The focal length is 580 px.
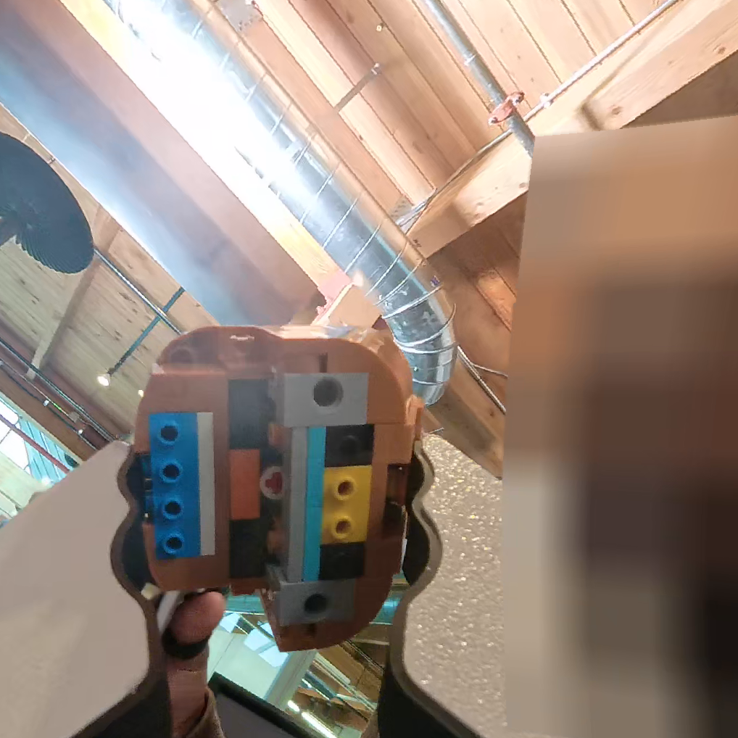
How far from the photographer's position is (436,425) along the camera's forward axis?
11.081 feet

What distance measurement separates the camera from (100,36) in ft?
7.87

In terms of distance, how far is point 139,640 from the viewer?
6.8 cm

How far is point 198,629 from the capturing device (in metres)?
0.26

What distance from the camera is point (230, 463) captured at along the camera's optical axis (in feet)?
0.38

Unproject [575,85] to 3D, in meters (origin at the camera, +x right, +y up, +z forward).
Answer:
(0.671, 0.934, 2.414)

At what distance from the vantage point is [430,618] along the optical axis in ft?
0.25

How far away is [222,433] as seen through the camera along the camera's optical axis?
11.4 cm

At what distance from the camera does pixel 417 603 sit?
8.0 cm

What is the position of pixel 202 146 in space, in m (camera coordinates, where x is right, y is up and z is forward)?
(-0.704, 0.865, 2.501)

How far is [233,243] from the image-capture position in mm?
2636
